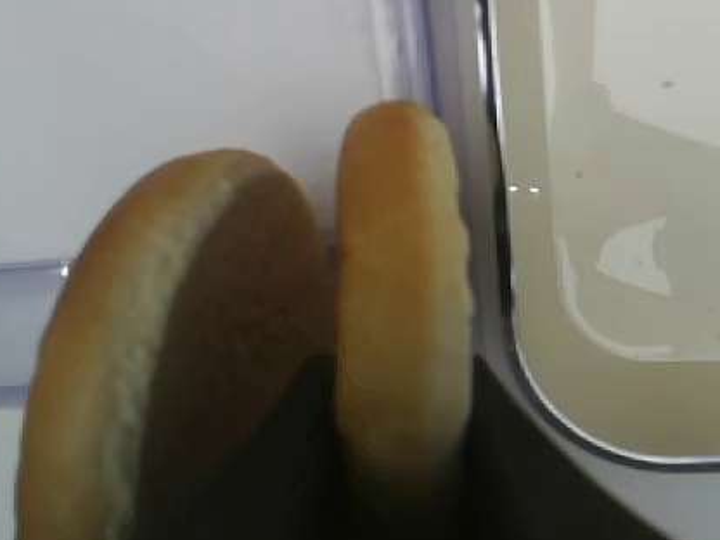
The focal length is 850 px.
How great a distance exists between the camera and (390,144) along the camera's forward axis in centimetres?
10.6

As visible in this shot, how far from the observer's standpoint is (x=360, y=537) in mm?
98

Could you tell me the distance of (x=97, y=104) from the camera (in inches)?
7.12

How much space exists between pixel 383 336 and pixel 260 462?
0.060ft

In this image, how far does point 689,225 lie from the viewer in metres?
0.167

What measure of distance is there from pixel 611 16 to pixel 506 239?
0.047m

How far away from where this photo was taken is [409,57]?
6.54 inches

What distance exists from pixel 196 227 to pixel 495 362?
8.7cm

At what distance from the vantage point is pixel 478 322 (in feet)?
0.590

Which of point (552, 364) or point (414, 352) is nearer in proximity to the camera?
point (414, 352)

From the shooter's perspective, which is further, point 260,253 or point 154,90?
point 154,90

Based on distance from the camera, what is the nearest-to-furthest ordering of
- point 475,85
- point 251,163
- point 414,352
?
point 414,352 < point 251,163 < point 475,85

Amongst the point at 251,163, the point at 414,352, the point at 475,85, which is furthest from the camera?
the point at 475,85

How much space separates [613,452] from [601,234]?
0.043 m

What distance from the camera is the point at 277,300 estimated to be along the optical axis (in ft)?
0.477

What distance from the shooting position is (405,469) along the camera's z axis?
0.093m

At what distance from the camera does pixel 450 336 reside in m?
0.094

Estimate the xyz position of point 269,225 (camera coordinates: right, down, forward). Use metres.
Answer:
(-0.015, -0.007, 0.141)

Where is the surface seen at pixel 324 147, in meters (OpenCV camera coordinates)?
(-0.007, -0.025, 0.175)

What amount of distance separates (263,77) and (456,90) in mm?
40

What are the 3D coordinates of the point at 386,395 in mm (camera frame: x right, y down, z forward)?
(3, 14, 92)
